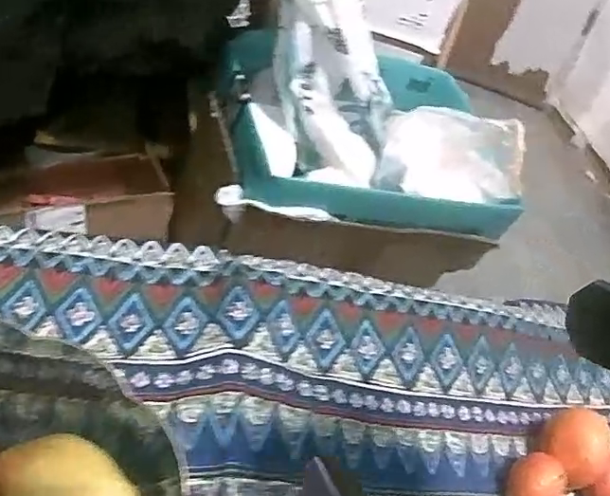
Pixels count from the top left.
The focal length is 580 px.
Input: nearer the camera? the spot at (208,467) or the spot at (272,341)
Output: The spot at (208,467)
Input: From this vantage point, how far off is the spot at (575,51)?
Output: 1828mm
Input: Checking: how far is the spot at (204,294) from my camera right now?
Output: 390mm
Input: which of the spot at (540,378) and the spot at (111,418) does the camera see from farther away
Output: The spot at (540,378)
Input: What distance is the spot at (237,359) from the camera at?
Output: 348mm
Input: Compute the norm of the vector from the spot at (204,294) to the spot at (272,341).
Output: 58mm
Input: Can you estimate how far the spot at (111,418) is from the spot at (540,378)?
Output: 377mm
